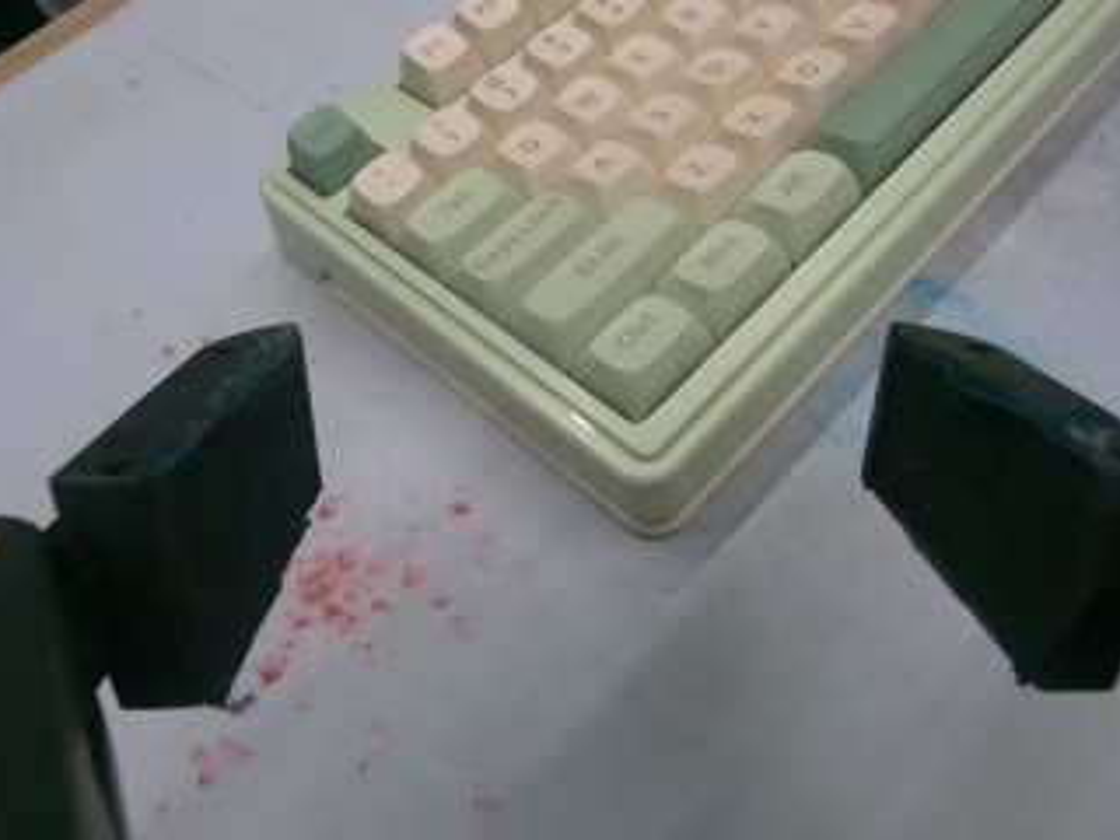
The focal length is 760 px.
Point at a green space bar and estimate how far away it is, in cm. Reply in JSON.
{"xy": [880, 124], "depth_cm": 15.6}
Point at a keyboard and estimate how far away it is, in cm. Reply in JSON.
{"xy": [621, 201], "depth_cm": 16.4}
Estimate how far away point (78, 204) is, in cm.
26.9
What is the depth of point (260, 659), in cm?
15.5
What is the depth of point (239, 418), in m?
0.083
